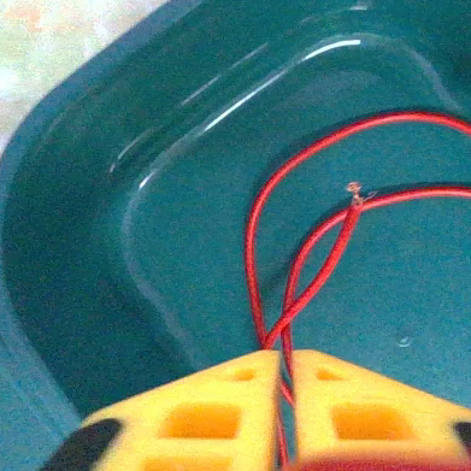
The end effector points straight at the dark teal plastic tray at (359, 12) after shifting two centimetres to the right and five centimetres up.
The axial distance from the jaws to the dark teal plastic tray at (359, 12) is ten centimetres.
